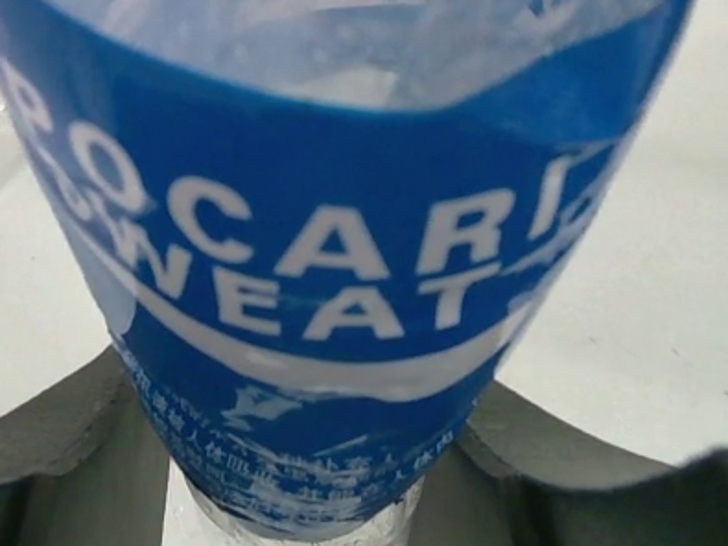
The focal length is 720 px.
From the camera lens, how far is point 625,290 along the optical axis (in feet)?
1.126

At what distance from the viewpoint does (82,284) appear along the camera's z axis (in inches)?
16.76

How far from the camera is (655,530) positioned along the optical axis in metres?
0.049

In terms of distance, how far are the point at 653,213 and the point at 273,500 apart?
31.3cm

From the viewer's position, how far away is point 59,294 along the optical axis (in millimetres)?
427

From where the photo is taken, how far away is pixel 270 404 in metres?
0.068

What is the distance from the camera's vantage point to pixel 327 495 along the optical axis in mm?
85

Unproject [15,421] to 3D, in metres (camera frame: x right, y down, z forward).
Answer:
(-0.043, 0.018, 0.086)

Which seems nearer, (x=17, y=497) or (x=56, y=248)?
(x=17, y=497)

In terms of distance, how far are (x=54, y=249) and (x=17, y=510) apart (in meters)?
0.425

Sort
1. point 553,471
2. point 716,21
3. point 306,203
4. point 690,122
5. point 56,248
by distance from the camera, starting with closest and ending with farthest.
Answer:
point 306,203 < point 553,471 < point 690,122 < point 716,21 < point 56,248

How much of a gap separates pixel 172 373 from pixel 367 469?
2.5cm

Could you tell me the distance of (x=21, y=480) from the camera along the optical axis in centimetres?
6.2

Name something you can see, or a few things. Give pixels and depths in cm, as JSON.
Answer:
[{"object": "label", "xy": [323, 209], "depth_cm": 5.0}]

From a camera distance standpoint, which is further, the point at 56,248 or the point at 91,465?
the point at 56,248

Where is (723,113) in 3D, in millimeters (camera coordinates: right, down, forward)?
(179, -80, 372)

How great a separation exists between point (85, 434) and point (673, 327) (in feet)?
0.984

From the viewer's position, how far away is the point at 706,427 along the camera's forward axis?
30.9 cm
